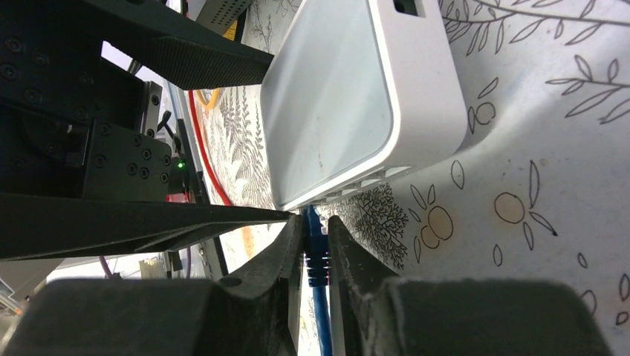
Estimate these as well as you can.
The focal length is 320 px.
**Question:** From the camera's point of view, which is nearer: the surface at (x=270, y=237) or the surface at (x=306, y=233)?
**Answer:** the surface at (x=306, y=233)

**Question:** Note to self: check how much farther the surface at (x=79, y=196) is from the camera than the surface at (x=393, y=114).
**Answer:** 60 millimetres

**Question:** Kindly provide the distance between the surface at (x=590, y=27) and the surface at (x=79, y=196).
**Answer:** 178 millimetres

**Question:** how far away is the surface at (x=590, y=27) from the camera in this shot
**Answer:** 66 millimetres

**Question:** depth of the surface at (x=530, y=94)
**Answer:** 78 millimetres

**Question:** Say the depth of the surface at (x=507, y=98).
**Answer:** 82 millimetres

